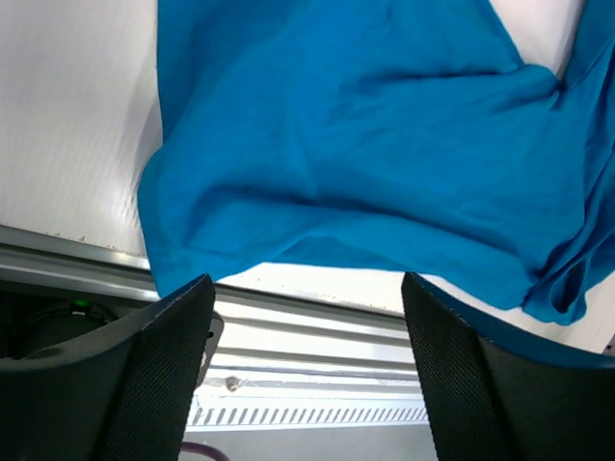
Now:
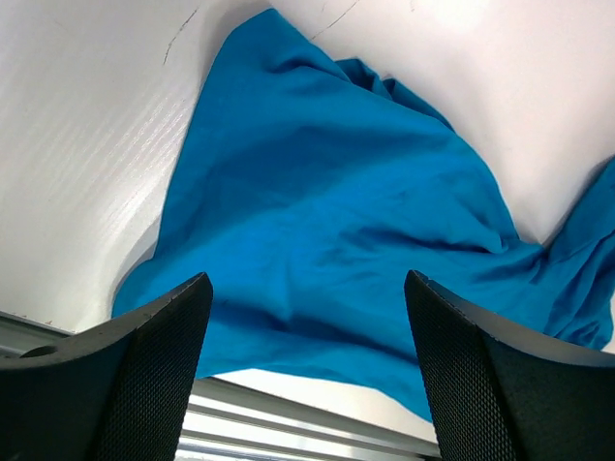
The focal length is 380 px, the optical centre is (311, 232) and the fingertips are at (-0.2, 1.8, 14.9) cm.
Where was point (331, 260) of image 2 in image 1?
[339, 116]
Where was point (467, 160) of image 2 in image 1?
out of view
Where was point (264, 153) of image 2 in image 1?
out of view
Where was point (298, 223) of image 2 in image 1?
[293, 68]
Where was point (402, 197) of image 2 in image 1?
[390, 20]
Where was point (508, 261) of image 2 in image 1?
[523, 81]
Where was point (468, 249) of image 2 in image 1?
[475, 73]
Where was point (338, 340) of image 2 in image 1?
[371, 215]
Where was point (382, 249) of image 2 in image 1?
[386, 91]
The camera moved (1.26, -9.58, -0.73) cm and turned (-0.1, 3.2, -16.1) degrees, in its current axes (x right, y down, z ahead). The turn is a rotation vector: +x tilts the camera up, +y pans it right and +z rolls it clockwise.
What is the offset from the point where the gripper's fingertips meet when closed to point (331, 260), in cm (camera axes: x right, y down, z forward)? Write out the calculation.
Same point in image 1: (339, 116)
Lens distortion: small
With the camera's turn undone = (339, 116) rotated by (0.1, -3.2, 16.1) degrees = (349, 125)
Shift in y = 125 − 260 = -135 px
Pixels from centre = 125 − 232 = -107 px
Depth = (focal length × move down − pixels from centre × move ahead) ÷ shift = (380 × (-9.58) − (-107) × (-0.73)) ÷ (-135) = (-3640.4 − 78.11) ÷ (-135) = -3718.51 ÷ (-135) = 27.5 cm
Right of the camera = (x − centre x) × depth ÷ focal length = (331 − 311) × 27.5 ÷ 380 = 1.4 cm
Down from the camera = (y − centre y) × depth ÷ focal length = (260 − 232) × 27.5 ÷ 380 = 2.0 cm
From the fingertips = (right, down, depth) − fingertips = (1.4, 2.0, 27.5) − (-0.2, 1.8, 14.9) = (1.6, 0.2, 12.6) cm
Between the fingers? no
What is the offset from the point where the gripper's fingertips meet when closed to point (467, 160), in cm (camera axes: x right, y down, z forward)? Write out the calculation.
Same point in image 1: out of view, so can't triangulate
Estimated depth ≈ 24.5 cm
Right of the camera = (x − centre x) × depth ÷ focal length = (467 − 311) × 24.5 ÷ 380 = 10.1 cm
Down from the camera = (y − centre y) × depth ÷ focal length = (160 − 232) × 24.5 ÷ 380 = -4.6 cm
From the fingertips = (right, down, depth) − fingertips = (10.1, -4.6, 24.5) − (-0.2, 1.8, 14.9) = (10.3, -6.4, 9.6) cm
Between the fingers? no
